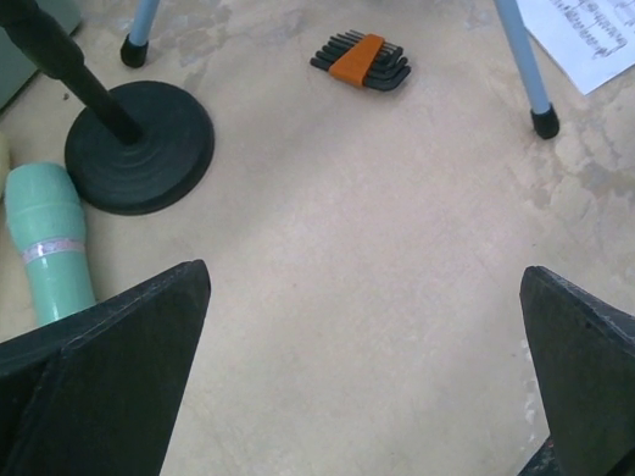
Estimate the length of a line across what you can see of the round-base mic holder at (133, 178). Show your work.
Actual size ≈ 10.6 cm
Opposite edges: (73, 181), (207, 114)
Apparent size = √((207 − 73)² + (181 − 114)²) = 150 px
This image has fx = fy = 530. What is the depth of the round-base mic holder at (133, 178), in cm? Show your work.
Distance from the camera = focal length × actual size / apparent size = 530 × 10.6 / 150 = 37.5 cm
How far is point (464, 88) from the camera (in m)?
0.428
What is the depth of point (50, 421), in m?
0.078
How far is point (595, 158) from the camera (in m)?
0.404
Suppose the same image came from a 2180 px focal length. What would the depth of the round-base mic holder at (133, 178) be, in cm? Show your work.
Distance from the camera = focal length × actual size / apparent size = 2180 × 10.6 / 150 = 154.1 cm
